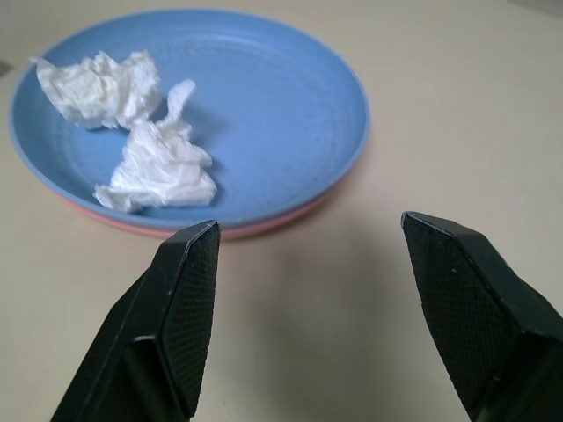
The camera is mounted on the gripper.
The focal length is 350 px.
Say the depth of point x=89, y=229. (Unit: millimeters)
approx. 178 mm
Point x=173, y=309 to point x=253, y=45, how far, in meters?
approx. 0.243 m
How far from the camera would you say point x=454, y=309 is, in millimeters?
approx. 74 mm
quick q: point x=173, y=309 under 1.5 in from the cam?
no
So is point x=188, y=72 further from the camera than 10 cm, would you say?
yes
